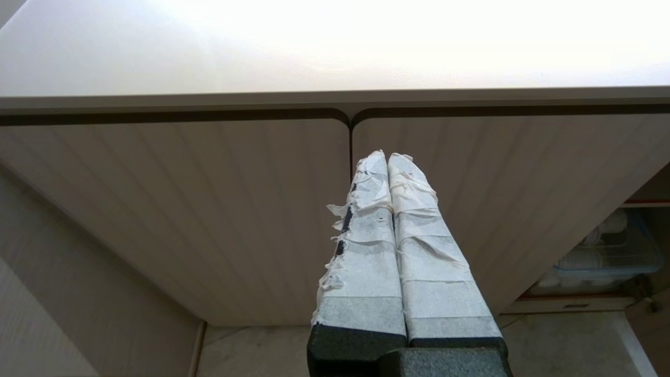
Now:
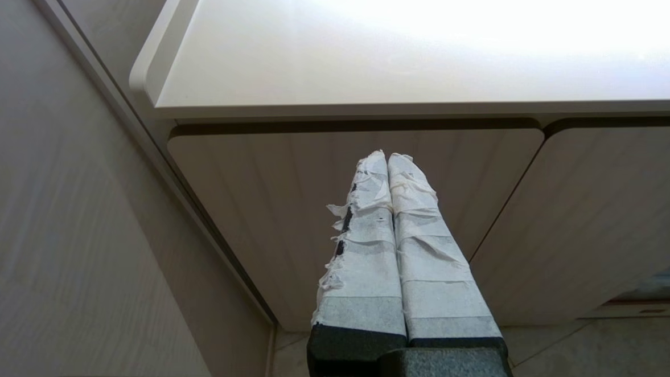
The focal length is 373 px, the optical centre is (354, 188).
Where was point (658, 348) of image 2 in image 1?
[584, 342]
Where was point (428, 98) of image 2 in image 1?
[214, 89]
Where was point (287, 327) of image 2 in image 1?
[213, 322]
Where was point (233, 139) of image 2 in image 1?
[37, 130]
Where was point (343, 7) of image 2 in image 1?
[171, 1]
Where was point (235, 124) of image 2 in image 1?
[37, 115]
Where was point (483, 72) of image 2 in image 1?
[280, 63]
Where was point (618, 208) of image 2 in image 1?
[470, 200]
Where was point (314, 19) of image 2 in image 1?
[137, 12]
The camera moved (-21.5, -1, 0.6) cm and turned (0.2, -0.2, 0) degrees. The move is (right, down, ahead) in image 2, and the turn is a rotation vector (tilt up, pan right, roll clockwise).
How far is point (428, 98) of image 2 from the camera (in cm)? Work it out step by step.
Match in image 1: (214, 89)
Lens distortion: small
Corrected for the turn = (214, 89) rotated by (-0.2, 0.2, 0) degrees = (216, 91)
Disparity in x = 216 − 428 = -212 px
Pixels from centre = 216 − 354 = -138 px
Depth = (focal length × move right − pixels from centre × move ahead) / disparity = (373 × (-21.5) − (-138) × 0.6) / (-212) = (-8019.5 − (-82.8)) / (-212) = -7936.7 / (-212) = 37.4 cm
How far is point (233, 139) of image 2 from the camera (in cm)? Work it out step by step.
Match in image 1: (37, 130)
Lens distortion: small
Corrected for the turn = (37, 130) rotated by (-0.2, 0.2, 0) degrees = (39, 132)
Disparity in x = 39 − 233 = -194 px
Pixels from centre = 39 − 354 = -315 px
Depth = (focal length × move right − pixels from centre × move ahead) / disparity = (373 × (-21.5) − (-315) × 0.6) / (-194) = (-8019.5 − (-189)) / (-194) = -7830.5 / (-194) = 40.4 cm
